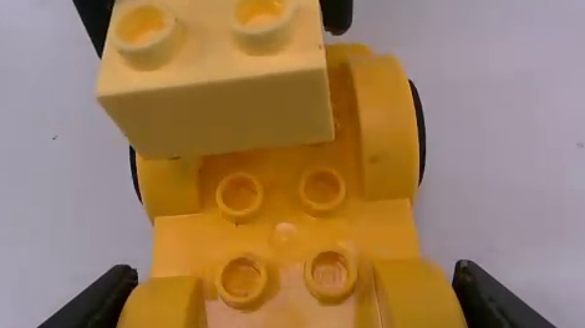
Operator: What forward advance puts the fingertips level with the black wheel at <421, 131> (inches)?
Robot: 0.8in.
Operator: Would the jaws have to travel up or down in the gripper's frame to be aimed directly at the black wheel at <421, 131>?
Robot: Up.
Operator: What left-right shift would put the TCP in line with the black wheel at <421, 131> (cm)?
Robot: 2.7cm right.
